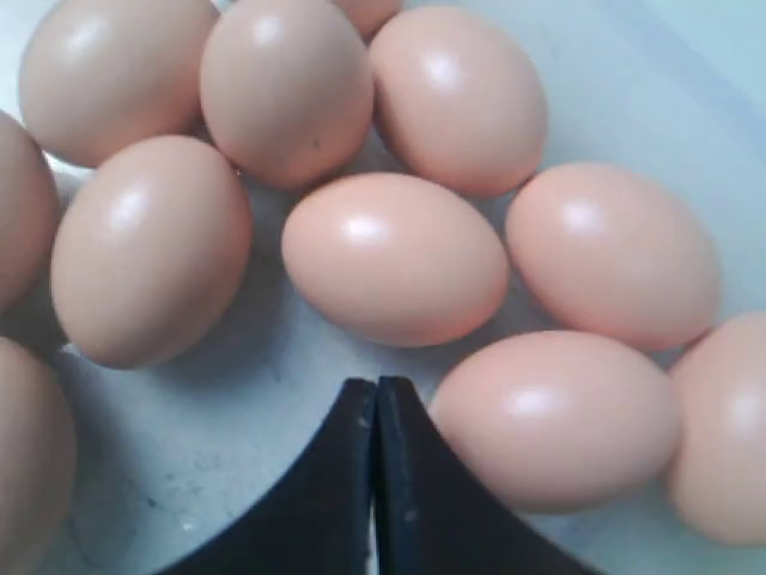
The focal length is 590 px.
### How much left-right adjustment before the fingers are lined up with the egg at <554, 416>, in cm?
Right: 3.8 cm.

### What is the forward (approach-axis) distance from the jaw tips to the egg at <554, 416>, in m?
Approximately 0.006 m.

